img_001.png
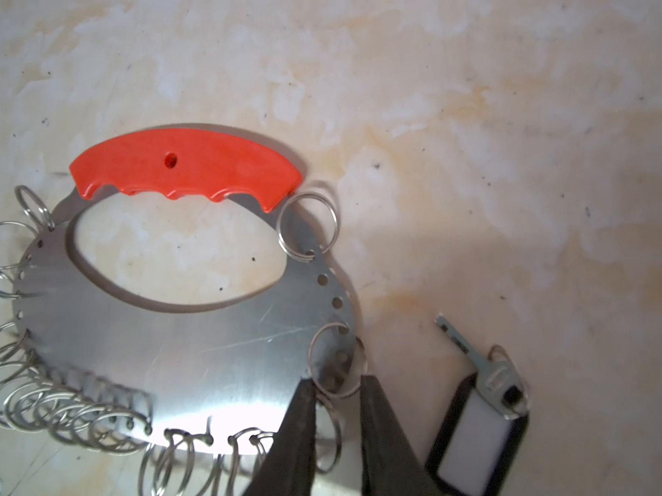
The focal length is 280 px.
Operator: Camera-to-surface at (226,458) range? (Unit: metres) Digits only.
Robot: 0.112
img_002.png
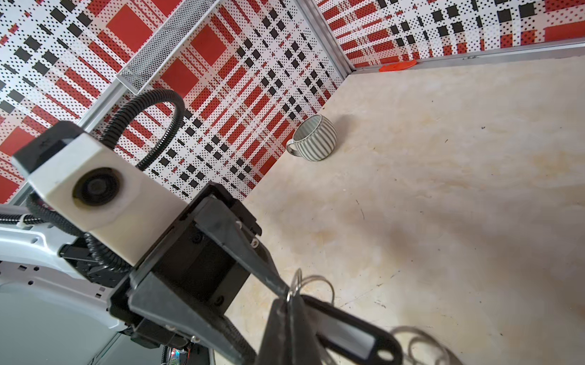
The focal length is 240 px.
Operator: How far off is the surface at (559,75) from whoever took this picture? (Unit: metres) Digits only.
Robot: 0.333
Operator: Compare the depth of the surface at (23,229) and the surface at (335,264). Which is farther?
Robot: surface at (335,264)
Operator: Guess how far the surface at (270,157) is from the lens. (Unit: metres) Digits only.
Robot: 0.814
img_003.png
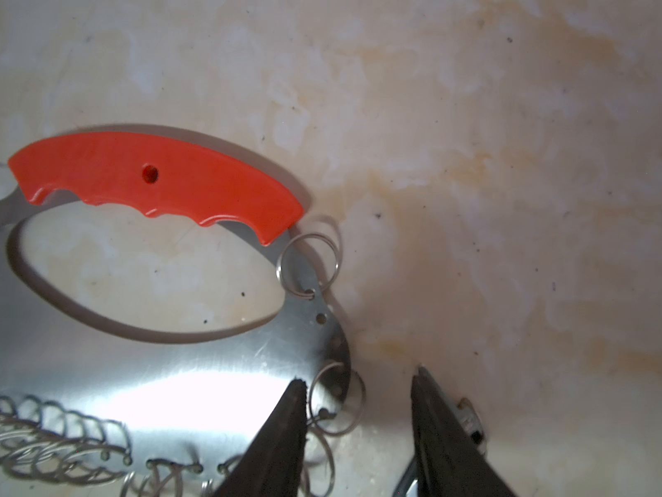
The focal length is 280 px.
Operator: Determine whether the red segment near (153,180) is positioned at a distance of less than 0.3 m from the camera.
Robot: yes
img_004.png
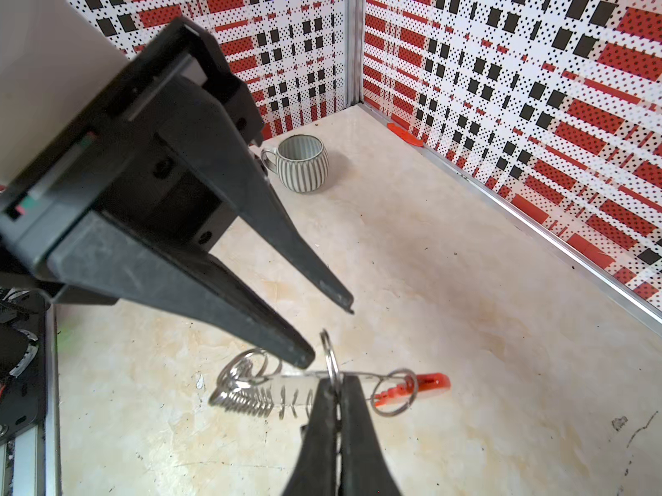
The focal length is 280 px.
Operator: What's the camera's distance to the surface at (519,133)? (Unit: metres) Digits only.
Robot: 0.479
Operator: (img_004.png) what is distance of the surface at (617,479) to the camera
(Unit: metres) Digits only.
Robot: 0.290
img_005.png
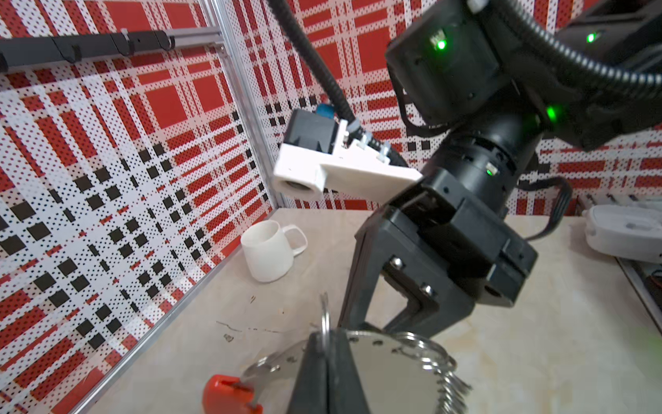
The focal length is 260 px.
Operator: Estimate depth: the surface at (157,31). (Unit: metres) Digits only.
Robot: 0.478
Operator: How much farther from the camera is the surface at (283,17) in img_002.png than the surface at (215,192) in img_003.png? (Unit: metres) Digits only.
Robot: 0.585
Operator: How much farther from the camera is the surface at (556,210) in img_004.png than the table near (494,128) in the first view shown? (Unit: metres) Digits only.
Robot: 0.389
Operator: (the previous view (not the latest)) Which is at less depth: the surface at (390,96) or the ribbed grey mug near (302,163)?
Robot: ribbed grey mug near (302,163)
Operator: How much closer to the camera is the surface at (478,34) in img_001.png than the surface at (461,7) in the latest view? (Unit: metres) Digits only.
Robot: 0.038
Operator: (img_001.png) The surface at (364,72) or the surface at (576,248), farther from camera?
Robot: surface at (364,72)
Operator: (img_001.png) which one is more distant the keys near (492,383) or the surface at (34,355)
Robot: surface at (34,355)
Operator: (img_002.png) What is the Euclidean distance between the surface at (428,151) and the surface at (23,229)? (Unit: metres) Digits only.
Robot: 0.546
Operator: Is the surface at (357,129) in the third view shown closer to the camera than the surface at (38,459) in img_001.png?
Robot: yes
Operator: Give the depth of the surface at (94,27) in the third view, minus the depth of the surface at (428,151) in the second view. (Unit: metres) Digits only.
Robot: -0.275
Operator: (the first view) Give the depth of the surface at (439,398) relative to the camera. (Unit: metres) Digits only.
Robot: 0.096
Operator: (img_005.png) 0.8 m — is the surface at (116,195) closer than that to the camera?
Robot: yes
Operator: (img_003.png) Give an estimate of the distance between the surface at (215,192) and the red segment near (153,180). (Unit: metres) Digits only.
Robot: 0.025
